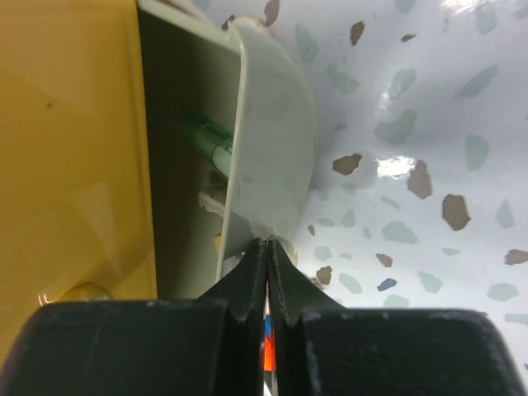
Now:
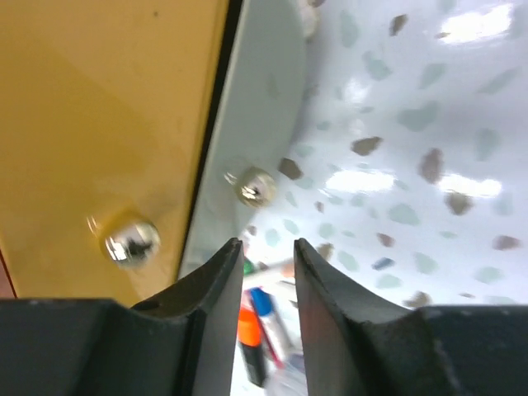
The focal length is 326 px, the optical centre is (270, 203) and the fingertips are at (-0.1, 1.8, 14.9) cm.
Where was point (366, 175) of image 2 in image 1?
[352, 194]
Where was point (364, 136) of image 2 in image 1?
[343, 154]
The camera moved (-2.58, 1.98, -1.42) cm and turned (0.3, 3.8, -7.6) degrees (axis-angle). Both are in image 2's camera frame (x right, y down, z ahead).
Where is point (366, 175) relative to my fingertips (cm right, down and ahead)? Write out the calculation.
Same point in image 1: (352, 194)
Lens distortion: small
Corrected for the turn = (352, 194) rotated by (-0.3, -3.8, 7.6) degrees = (330, 205)
Disparity in x = 330 - 366 = -36 px
Pixels from centre = 330 - 270 = 60 px
Depth = (focal length * move right - pixels from centre * move ahead) / disparity = (326 * (-2.58) - 60 * (-1.42)) / (-36) = (-841.08 - (-85.2)) / (-36) = -755.88 / (-36) = 21.0 cm
Right of the camera = (x - centre x) * depth / focal length = (366 - 270) * 21.0 / 326 = 6.2 cm
Down from the camera = (y - centre y) * depth / focal length = (175 - 203) * 21.0 / 326 = -1.8 cm
From the fingertips = (right, down, depth) - fingertips = (6.2, -1.8, 21.0) - (-0.1, 1.8, 14.9) = (6.3, -3.6, 6.1) cm
Between the fingers? no
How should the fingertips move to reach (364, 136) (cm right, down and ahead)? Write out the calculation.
Same point in image 1: (343, 154)
Lens distortion: small
Corrected for the turn = (343, 154) rotated by (-0.3, -3.8, 7.6) degrees = (326, 165)
Disparity in x = 326 - 364 = -38 px
Pixels from centre = 326 - 270 = 56 px
Depth = (focal length * move right - pixels from centre * move ahead) / disparity = (326 * (-2.58) - 56 * (-1.42)) / (-38) = (-841.08 - (-79.52)) / (-38) = -761.56 / (-38) = 20.0 cm
Right of the camera = (x - centre x) * depth / focal length = (364 - 270) * 20.0 / 326 = 5.8 cm
Down from the camera = (y - centre y) * depth / focal length = (136 - 203) * 20.0 / 326 = -4.1 cm
From the fingertips = (right, down, depth) - fingertips = (5.8, -4.1, 20.0) - (-0.1, 1.8, 14.9) = (5.9, -5.9, 5.1) cm
Between the fingers? no
